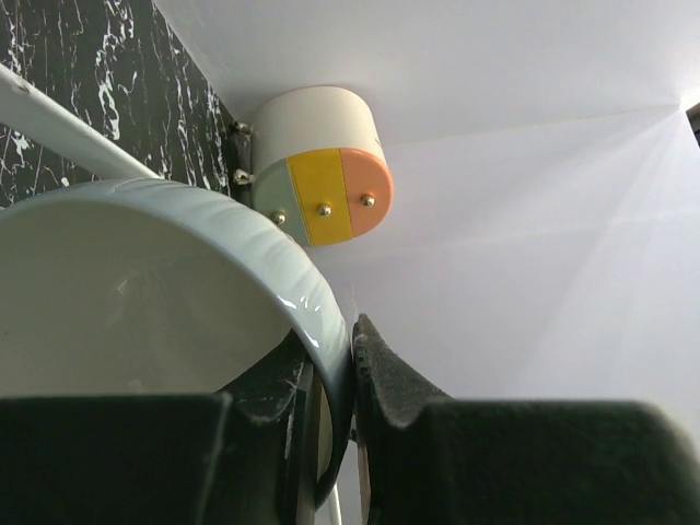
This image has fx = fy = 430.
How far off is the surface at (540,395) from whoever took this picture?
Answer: About 84.8 cm
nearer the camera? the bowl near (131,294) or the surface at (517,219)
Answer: The bowl near (131,294)
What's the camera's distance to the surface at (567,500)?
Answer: About 2.9 cm
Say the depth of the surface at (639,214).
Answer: About 89.3 cm
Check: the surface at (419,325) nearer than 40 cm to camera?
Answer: Nope
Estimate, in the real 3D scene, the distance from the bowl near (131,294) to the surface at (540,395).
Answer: About 87.7 cm
